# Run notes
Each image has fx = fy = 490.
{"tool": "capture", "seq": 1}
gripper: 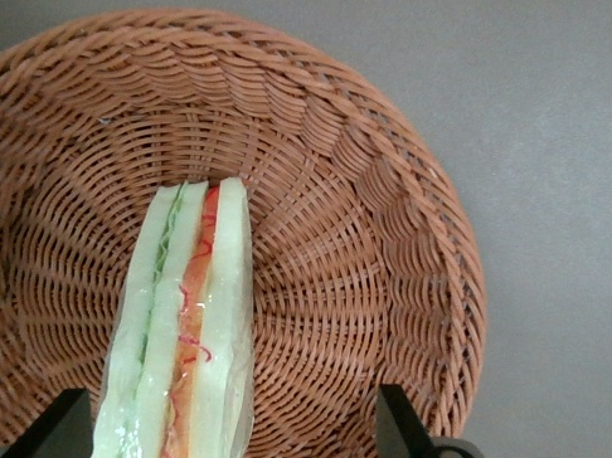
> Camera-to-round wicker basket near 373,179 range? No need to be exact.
23 centimetres
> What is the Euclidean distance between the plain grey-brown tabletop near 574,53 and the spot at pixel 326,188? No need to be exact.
14 centimetres
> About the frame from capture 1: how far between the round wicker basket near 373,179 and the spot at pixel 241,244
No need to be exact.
7 centimetres
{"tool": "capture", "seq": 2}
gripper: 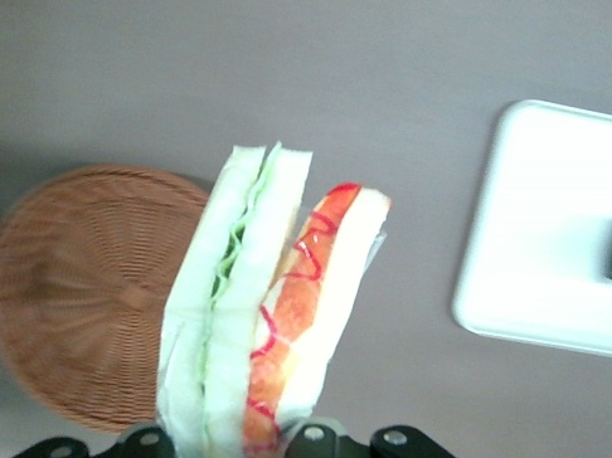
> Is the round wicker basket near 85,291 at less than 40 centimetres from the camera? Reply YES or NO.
NO
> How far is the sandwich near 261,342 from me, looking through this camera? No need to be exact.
12 centimetres
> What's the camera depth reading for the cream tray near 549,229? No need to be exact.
55 centimetres
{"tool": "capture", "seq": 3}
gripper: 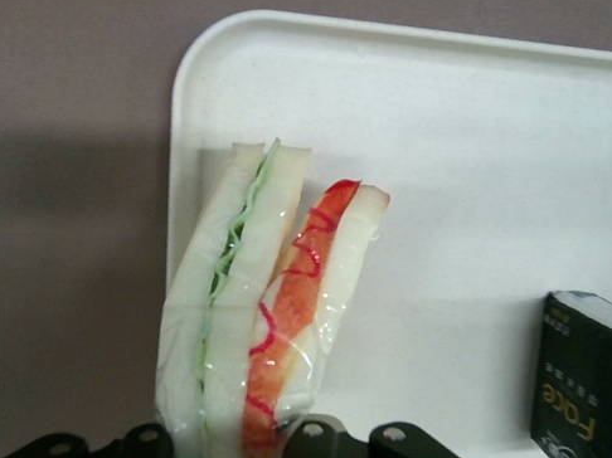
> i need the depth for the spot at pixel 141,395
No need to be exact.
21 centimetres
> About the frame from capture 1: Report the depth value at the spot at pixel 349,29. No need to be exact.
25 centimetres
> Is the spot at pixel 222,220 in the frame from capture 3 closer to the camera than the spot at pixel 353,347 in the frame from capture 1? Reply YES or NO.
YES
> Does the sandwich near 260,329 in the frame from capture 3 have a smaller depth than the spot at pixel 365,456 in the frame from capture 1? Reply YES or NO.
YES
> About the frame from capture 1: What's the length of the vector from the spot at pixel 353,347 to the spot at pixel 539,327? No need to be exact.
11 centimetres
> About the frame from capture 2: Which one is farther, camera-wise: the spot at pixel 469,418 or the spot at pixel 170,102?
The spot at pixel 469,418
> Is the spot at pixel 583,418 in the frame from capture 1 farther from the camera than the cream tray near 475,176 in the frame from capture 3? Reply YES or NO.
YES
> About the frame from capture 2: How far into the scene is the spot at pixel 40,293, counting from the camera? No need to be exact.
53 centimetres
